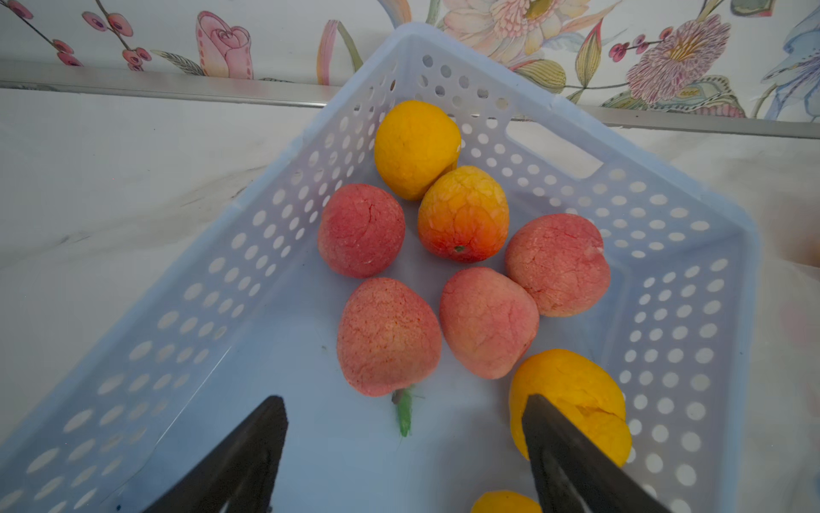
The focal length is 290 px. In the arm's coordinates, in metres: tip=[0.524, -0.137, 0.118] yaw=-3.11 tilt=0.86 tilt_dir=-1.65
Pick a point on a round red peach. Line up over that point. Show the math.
Round red peach: at (388, 344)
Spot straight below the gripper: (387, 393)
Gap right in the image: about -0.003 m
Gap up in the image: about 0.023 m
Image right, in the arm's axes = (cos(yaw), sin(yaw)) = (cos(-3.11), sin(-3.11)) = (-1.000, -0.032)
Image up, in the arm's axes = (-sin(yaw), cos(yaw)) = (0.032, -1.000)
Move = gap right * image right + gap up * image up = -0.003 * (-1.000, -0.032) + 0.023 * (0.032, -1.000) = (0.004, -0.023) m
Goal = tip + move = (0.524, -0.137) + (0.004, -0.023) = (0.528, -0.160) m
Distance to move = sqrt(0.004^2 + (-0.023)^2) = 0.023 m
Lined up before moving (within 0.02 m)? 0.023 >= 0.02, so no
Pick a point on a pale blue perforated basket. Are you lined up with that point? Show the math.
Pale blue perforated basket: at (243, 307)
Spot straight below the gripper: (387, 393)
Gap right in the image: about -0.091 m
Gap up in the image: about 0.047 m
Image right, in the arm's axes = (cos(yaw), sin(yaw)) = (cos(-3.11), sin(-3.11)) = (-1.000, -0.032)
Image up, in the arm's axes = (-sin(yaw), cos(yaw)) = (0.032, -1.000)
Move = gap right * image right + gap up * image up = -0.091 * (-1.000, -0.032) + 0.047 * (0.032, -1.000) = (0.093, -0.044) m
Goal = tip + move = (0.524, -0.137) + (0.093, -0.044) = (0.617, -0.181) m
Distance to move = sqrt(0.093^2 + (-0.044)^2) = 0.103 m
Lined up (within 0.02 m)? 0.103 >= 0.02, so no
